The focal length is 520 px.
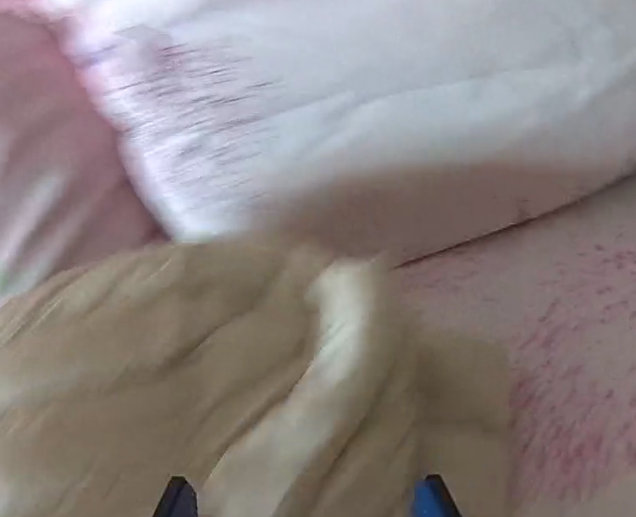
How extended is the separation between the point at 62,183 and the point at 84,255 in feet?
0.18

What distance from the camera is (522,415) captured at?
8.50 inches

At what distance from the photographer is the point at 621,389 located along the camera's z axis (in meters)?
0.20

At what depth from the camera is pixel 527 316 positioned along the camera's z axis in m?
0.26

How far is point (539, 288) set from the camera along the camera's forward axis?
267 mm

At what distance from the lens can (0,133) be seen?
1.029 ft

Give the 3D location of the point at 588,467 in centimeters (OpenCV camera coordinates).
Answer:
(11.4, 8.1, 18.2)

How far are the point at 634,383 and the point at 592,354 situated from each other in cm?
2.7

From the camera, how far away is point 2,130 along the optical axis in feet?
1.03

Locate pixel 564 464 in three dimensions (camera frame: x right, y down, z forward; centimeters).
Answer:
(10.5, 8.1, 18.9)

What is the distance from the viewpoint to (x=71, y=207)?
1.136 feet

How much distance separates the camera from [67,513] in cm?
15.3

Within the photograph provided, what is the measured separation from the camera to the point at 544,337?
24.2cm

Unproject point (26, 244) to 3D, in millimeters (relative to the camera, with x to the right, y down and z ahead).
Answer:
(-203, -19, 328)
